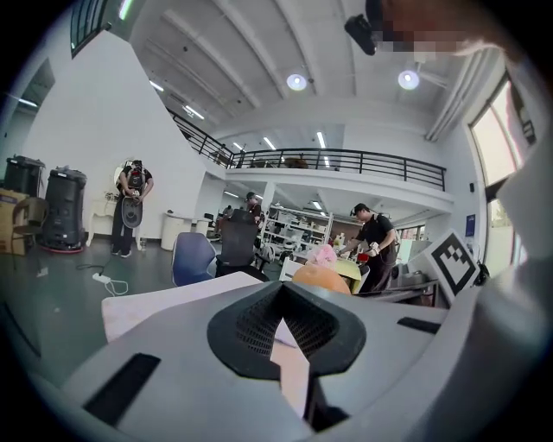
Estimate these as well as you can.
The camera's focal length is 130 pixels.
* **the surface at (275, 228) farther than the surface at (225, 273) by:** 2.8 m
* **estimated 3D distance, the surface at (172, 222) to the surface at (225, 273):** 1.9 m
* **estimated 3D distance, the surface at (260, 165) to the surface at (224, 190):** 2.6 m
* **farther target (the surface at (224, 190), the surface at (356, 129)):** the surface at (224, 190)
